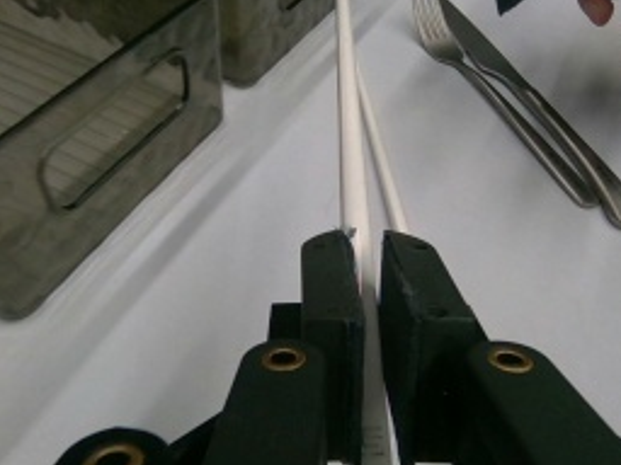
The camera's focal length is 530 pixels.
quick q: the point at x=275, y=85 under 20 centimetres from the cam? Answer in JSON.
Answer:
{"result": false}
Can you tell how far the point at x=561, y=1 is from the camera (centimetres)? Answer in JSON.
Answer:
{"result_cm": 40.3}
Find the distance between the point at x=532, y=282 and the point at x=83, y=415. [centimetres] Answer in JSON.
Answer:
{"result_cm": 19.4}
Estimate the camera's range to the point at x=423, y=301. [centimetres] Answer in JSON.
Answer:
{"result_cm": 7.9}
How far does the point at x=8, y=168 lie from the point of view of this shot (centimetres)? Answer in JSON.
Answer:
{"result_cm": 16.6}
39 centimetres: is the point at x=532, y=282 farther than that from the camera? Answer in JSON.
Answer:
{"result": false}
